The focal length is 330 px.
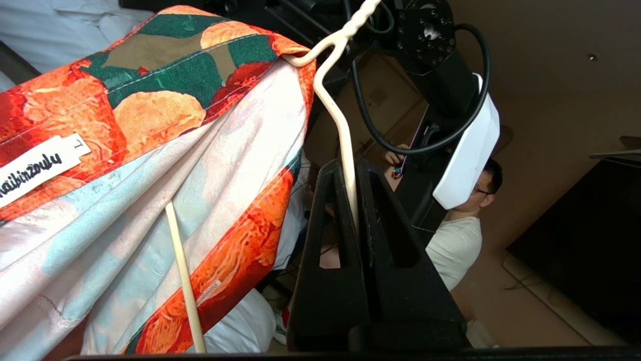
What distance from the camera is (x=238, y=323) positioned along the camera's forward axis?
64.3 centimetres

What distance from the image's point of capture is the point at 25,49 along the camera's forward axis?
4.269 feet

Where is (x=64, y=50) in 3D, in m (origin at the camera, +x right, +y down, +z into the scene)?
(-1.021, -0.541, 1.286)

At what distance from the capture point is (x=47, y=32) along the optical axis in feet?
4.179

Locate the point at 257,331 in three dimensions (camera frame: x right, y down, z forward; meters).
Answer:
(-0.132, 0.308, 0.685)

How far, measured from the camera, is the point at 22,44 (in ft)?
4.256

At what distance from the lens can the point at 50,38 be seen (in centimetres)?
127.8

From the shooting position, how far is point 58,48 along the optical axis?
4.218ft

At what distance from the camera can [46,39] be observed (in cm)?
128.1

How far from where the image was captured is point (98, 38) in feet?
4.306

